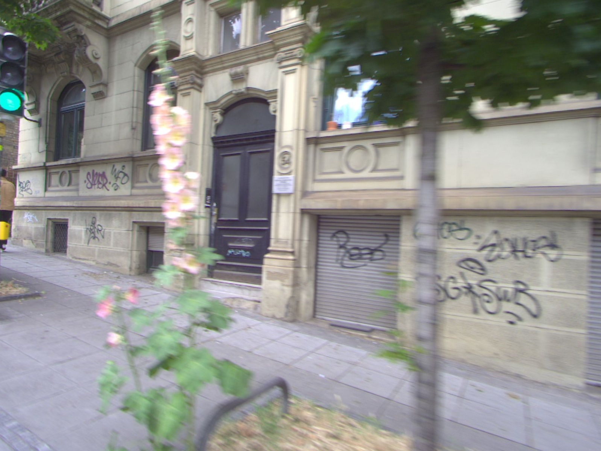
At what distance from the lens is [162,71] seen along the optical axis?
159 cm

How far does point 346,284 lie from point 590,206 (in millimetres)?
2859

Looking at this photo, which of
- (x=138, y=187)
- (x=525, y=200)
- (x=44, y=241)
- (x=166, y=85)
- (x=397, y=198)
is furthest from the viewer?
(x=44, y=241)

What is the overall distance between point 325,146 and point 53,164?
23.3ft

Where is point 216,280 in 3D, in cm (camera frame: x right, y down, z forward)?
(-143, 90, 624)

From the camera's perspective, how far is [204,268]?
640 cm

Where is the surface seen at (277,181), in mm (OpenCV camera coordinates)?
(-336, -611, 5404)

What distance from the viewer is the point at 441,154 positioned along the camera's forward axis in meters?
1.78

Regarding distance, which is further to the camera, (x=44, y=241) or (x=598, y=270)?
(x=44, y=241)

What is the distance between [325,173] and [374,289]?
1718 millimetres

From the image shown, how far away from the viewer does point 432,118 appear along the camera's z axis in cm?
175

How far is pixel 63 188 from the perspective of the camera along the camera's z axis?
28.3ft

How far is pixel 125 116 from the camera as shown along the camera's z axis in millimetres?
7539

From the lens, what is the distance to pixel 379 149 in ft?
16.5

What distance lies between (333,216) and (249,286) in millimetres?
1713

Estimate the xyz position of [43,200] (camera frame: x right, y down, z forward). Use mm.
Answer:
(-6309, -581, 8822)

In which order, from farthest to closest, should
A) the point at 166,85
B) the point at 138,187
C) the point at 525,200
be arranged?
the point at 138,187 > the point at 525,200 > the point at 166,85

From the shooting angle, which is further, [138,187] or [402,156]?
[138,187]

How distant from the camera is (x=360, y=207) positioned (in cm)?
487

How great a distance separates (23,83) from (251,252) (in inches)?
143

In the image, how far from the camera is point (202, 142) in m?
6.44

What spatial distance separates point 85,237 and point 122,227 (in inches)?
52.7
